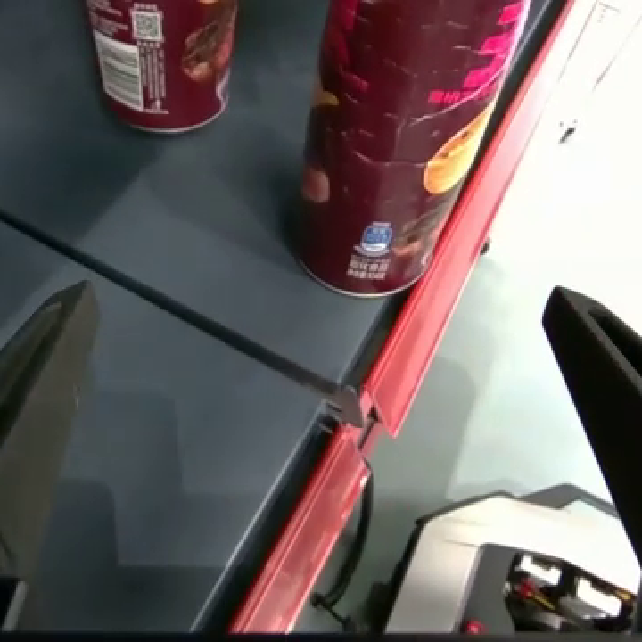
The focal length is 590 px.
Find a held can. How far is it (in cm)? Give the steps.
Position in the image: (157, 65)
Endpoints: (98, 66), (229, 66)
Apparent span = 229 − 98 = 131 px
Real span ≈ 5.9 cm
Depth = focal length × real span / apparent span = 590 × 5.9 / 131 = 26.6 cm
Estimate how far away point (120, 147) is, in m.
0.30
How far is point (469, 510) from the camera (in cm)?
95.3
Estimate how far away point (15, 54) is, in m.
0.33
